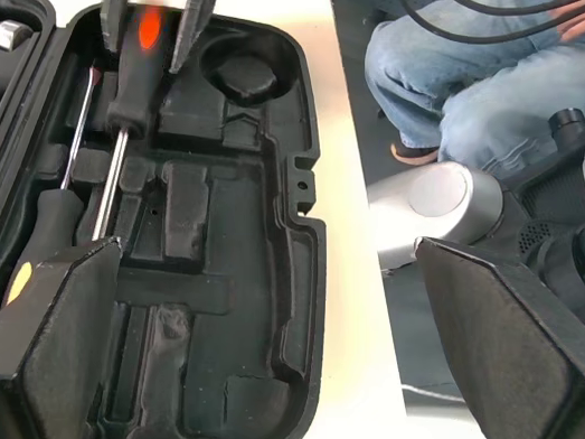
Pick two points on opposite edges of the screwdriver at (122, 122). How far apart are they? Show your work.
True size ≈ 2.2 cm
Edge pixels: (107, 119), (150, 128)
Apparent size = √((150 − 107)² + (128 − 119)²) = 44 px
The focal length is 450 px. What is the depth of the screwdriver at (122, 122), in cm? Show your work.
Distance = focal length × true size ÷ apparent size = 450 × 2.2 ÷ 44 = 22.5 cm
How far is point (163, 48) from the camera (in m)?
0.24
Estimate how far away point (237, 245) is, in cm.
21.5
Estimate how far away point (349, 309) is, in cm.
21.4
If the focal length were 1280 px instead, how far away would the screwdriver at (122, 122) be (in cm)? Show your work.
Distance = focal length × true size ÷ apparent size = 1280 × 2.2 ÷ 44 = 64.0 cm
